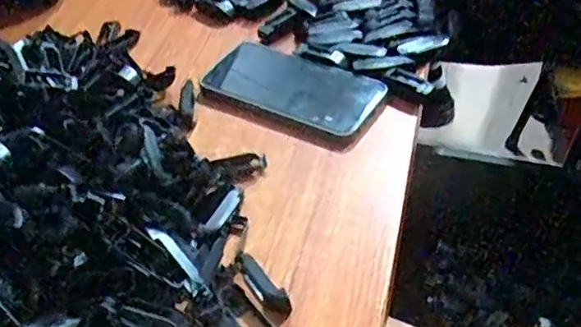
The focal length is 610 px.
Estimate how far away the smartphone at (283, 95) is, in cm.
54.7
